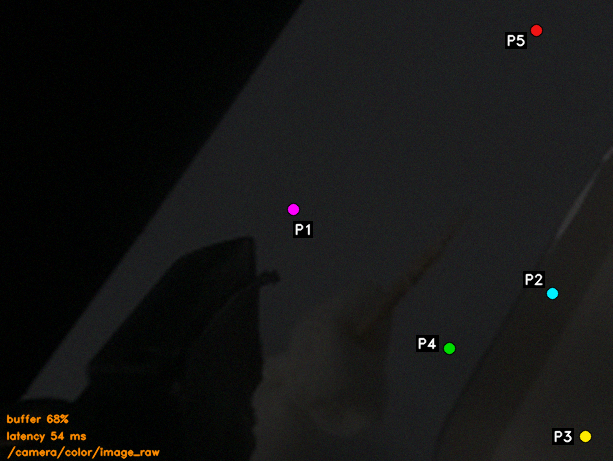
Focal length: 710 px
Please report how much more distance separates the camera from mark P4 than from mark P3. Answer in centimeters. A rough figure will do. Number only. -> 5
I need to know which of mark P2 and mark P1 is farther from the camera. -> mark P1
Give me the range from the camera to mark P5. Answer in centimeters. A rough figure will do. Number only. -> 31
